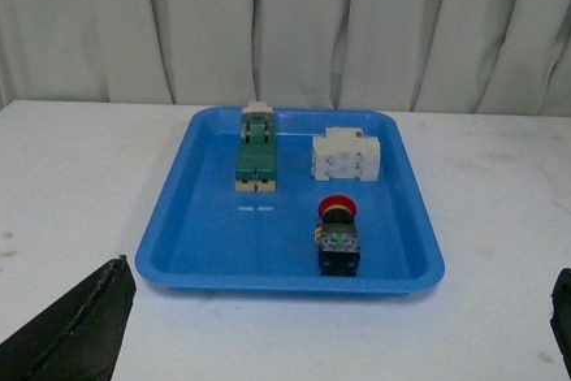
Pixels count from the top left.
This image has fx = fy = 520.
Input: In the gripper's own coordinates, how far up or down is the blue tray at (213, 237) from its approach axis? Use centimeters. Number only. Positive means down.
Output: 25.6
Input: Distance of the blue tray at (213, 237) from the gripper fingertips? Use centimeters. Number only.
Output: 42.0
